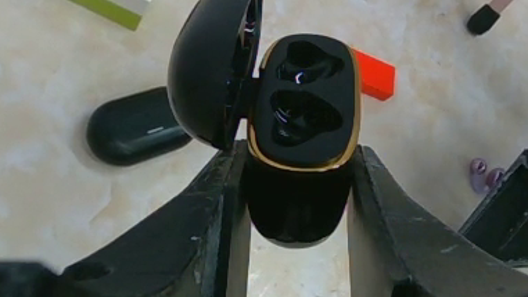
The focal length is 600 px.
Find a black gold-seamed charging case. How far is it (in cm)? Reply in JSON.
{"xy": [297, 103], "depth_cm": 12.9}
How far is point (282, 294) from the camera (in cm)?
36.3
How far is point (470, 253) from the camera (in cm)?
8.3
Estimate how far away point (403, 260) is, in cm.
7.8
